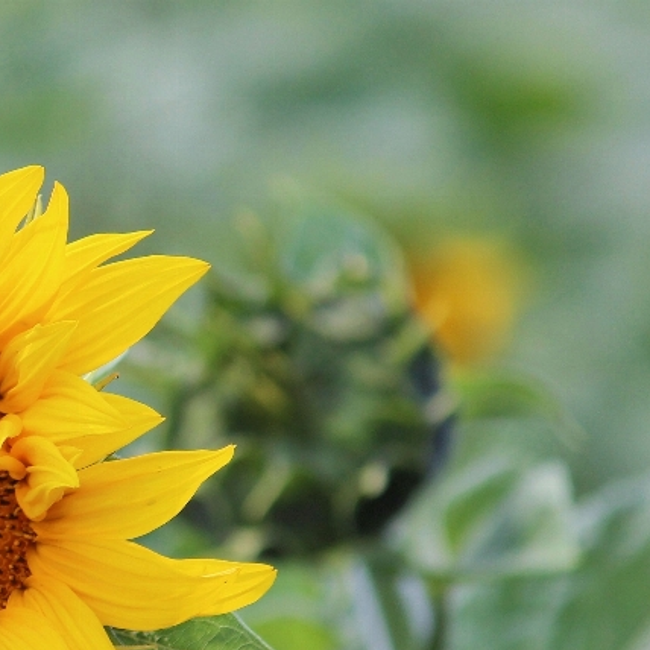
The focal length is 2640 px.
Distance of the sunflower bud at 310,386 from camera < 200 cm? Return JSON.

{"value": true}

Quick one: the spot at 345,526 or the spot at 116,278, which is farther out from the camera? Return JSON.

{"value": "spot at 345,526"}

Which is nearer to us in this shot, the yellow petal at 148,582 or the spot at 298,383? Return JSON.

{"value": "yellow petal at 148,582"}

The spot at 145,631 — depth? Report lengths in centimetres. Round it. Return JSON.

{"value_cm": 46}

